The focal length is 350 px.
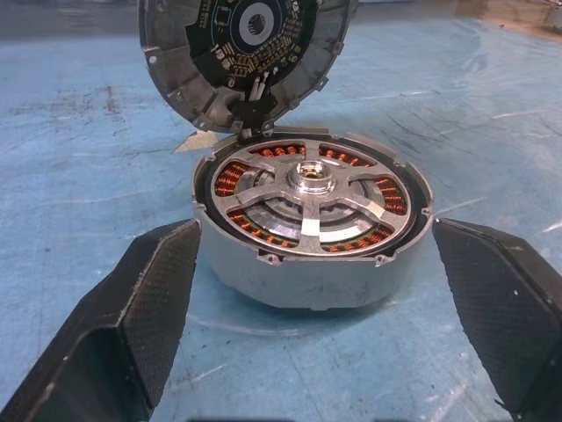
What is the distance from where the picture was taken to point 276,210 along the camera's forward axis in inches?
5.09

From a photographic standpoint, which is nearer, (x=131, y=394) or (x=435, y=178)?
(x=131, y=394)

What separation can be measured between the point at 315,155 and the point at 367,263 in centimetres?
6.9

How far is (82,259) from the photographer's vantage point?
14.2 cm

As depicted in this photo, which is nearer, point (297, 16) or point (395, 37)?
point (297, 16)

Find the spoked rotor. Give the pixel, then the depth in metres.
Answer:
[312, 190], 0.136 metres

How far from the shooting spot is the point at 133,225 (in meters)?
0.16

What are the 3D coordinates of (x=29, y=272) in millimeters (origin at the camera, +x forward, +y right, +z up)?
(135, -99, -23)

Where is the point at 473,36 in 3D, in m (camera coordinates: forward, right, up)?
(0.526, 0.292, 0.268)

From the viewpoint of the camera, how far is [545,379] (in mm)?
62

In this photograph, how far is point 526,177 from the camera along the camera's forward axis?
8.46 inches

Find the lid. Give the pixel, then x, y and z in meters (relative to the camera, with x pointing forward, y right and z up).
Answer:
(241,53), at (0.140, -0.016, 0.064)

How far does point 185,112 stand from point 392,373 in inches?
4.79

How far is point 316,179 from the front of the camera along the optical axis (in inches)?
5.37

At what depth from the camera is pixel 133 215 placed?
0.540 feet

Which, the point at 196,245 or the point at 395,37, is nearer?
the point at 196,245

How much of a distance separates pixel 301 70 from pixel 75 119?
16.8 cm

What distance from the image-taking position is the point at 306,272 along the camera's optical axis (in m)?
0.10

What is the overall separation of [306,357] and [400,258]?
0.04 meters

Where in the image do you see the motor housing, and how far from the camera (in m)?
(298, 282), 0.108 m
